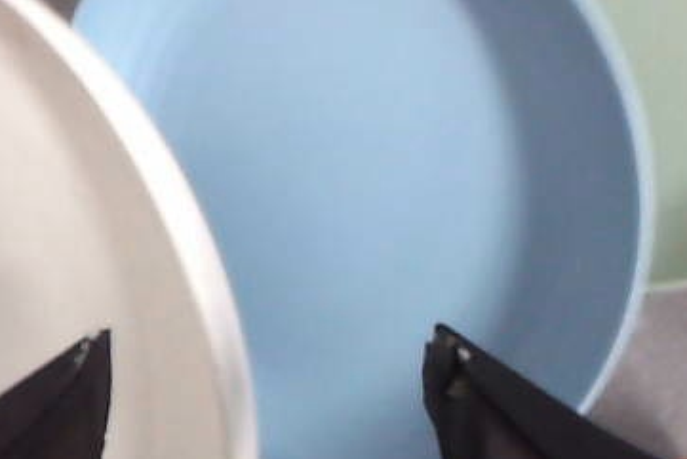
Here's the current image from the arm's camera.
<question>Looking at this image, if the gripper moves 0.11 metres forward, will the fingertips travel beyond the light blue plate at pixel column 394, row 105? Answer yes or no.</question>
<answer>no</answer>
<question>which way should the gripper go, right or left, to give the light blue plate at pixel column 394, row 105 more room?</question>
<answer>left</answer>
